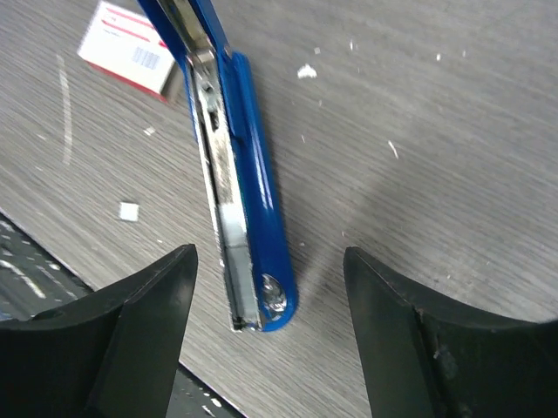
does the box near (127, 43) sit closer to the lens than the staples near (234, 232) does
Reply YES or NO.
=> NO.
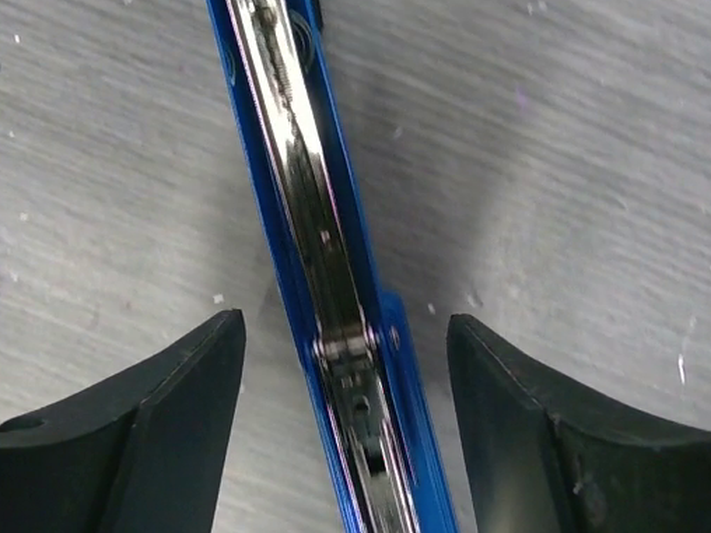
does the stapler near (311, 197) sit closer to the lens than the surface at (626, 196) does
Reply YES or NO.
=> YES.
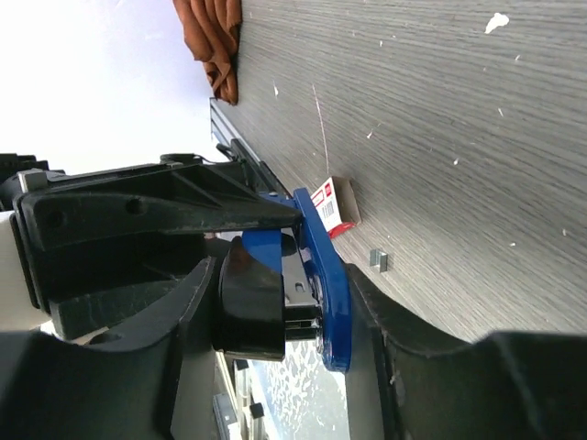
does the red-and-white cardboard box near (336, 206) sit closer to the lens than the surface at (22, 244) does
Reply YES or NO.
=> NO.
